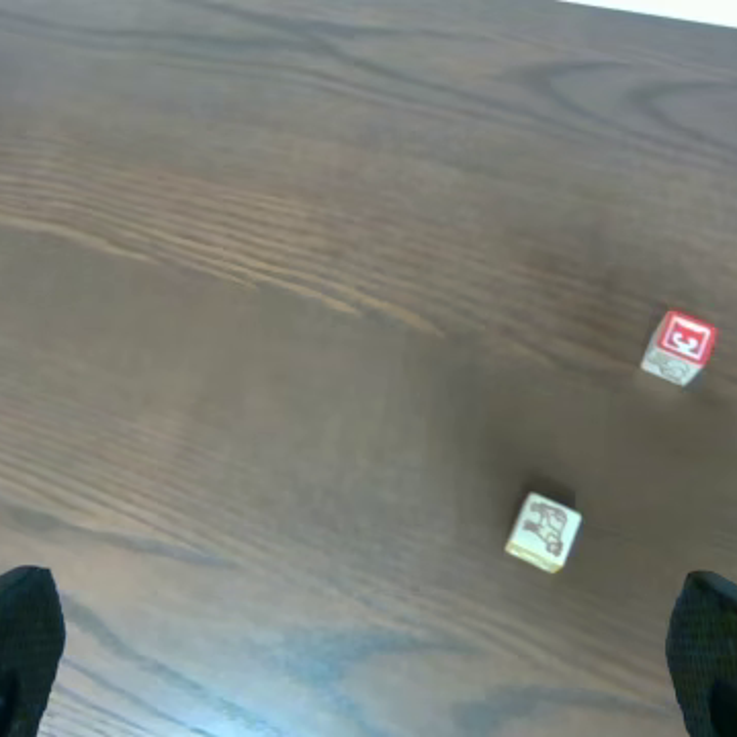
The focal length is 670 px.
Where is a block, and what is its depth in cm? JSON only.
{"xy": [547, 523], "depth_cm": 36.2}
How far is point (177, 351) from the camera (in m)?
0.455
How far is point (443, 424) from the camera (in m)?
0.421
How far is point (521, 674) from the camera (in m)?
0.359
